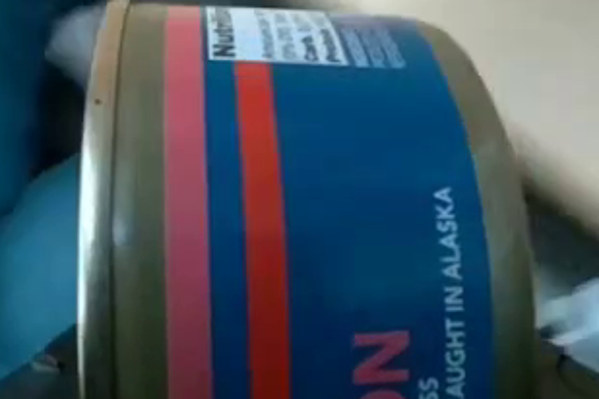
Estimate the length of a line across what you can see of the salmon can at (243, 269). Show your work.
Physical size: about 4.6 cm
Edges: (80, 269), (527, 271)
Size in the image = sqrt((527 - 80)^2 + (271 - 269)^2) = 447 px
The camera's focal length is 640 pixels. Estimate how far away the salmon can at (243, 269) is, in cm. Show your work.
Depth = focal length * physical size / size in the image = 640 * 4.6 / 447 = 6.6 cm
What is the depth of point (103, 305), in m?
0.06
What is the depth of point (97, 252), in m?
0.06
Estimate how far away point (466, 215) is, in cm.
6.6
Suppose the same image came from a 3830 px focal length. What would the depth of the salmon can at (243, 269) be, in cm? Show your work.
Depth = focal length * physical size / size in the image = 3830 * 4.6 / 447 = 39.4 cm
